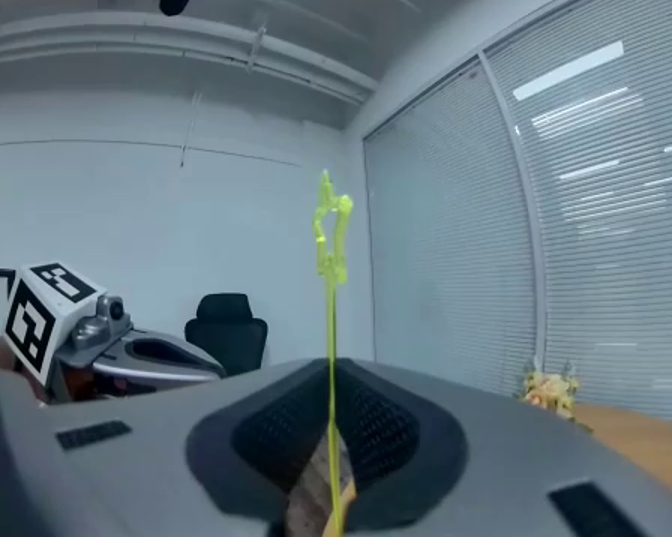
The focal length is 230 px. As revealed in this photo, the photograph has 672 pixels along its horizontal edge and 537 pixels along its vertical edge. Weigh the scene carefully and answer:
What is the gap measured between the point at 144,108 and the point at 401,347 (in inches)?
98.53

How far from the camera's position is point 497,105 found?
816 mm

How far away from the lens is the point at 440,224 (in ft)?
3.899

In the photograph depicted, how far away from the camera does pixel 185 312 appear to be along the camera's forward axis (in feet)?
4.150

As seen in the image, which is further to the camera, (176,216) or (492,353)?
(176,216)

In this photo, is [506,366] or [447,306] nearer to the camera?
[506,366]

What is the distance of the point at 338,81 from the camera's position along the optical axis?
145.8 cm

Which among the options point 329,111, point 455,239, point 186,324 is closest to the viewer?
point 455,239

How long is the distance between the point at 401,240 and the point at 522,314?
820 mm

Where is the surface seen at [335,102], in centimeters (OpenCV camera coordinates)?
(0.6, -165.6, 192.7)

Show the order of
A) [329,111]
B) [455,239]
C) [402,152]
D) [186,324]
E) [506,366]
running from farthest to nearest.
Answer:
[329,111]
[402,152]
[186,324]
[455,239]
[506,366]

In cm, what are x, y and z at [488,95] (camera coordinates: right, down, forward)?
(79.1, -85.8, 84.0)

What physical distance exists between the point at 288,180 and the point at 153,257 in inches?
43.41

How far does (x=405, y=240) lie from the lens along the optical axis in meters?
1.411

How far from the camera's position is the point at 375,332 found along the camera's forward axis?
5.465 ft

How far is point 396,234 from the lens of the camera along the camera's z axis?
58.06 inches

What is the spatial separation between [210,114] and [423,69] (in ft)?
5.182

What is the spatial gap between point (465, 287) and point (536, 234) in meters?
0.419

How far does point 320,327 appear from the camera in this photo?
168.8 centimetres

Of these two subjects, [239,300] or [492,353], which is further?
[239,300]

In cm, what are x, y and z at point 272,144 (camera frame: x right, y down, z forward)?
(-50.4, -97.9, 159.7)

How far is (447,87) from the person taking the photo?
1.028 meters

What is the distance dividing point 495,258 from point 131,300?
2014 mm
